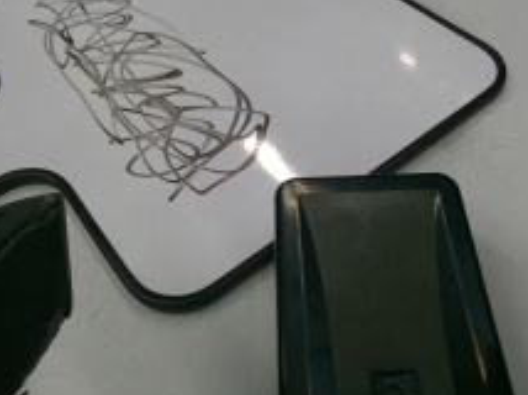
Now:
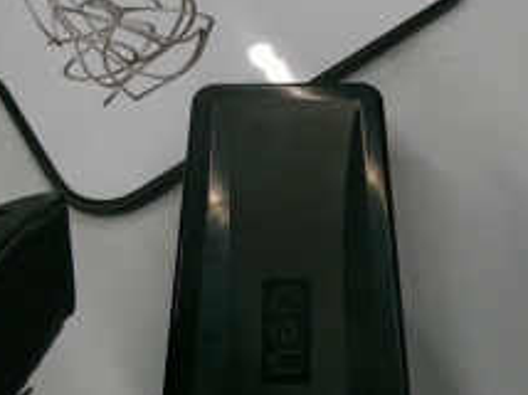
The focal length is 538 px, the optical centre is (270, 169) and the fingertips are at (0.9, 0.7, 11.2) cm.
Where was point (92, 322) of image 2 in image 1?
out of view
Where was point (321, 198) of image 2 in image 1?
[416, 286]
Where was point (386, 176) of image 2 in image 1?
[475, 261]
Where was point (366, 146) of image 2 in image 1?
[450, 233]
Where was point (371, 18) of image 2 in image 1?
[418, 112]
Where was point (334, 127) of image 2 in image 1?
[417, 215]
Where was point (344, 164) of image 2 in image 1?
[433, 251]
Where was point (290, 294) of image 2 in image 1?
[400, 386]
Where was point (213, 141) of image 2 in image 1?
[299, 234]
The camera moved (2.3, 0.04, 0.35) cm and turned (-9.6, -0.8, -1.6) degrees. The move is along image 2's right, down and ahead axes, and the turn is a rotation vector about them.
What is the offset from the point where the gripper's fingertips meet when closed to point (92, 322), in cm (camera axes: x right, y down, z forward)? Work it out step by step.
Match in image 1: out of view, so can't triangulate
Depth by eye: about 14.3 cm
Right of the camera = (x - centre x) * depth / focal length = (92 - 270) * 14.3 / 538 = -4.7 cm
Down from the camera = (y - centre y) * depth / focal length = (322 - 169) * 14.3 / 538 = 4.1 cm
Offset = (right, down, depth) - fingertips = (-4.7, 4.1, 14.3) - (0.9, 0.7, 11.2) = (-5.6, 3.4, 3.1) cm
Between the fingers? no
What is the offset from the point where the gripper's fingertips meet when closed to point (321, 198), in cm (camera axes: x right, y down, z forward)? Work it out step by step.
Match in image 1: (416, 286)
Lens distortion: small
Corrected for the turn = (416, 286) rotated by (9.6, 0.8, 1.6) degrees = (419, 198)
Disparity in x = 419 - 321 = 98 px
Pixels from centre = 419 - 270 = 149 px
Depth = (focal length * move right - pixels from centre * move ahead) / disparity = (538 * 2.3 - 149 * 0.35) / 98 = (1237.4 - 52.15) / 98 = 1185.25 / 98 = 12.1 cm
Right of the camera = (x - centre x) * depth / focal length = (321 - 270) * 12.1 / 538 = 1.1 cm
Down from the camera = (y - centre y) * depth / focal length = (198 - 169) * 12.1 / 538 = 0.7 cm
Offset = (right, down, depth) - fingertips = (1.1, 0.7, 12.1) - (0.9, 0.7, 11.2) = (0.2, 0.0, 0.9) cm
Between the fingers? maybe
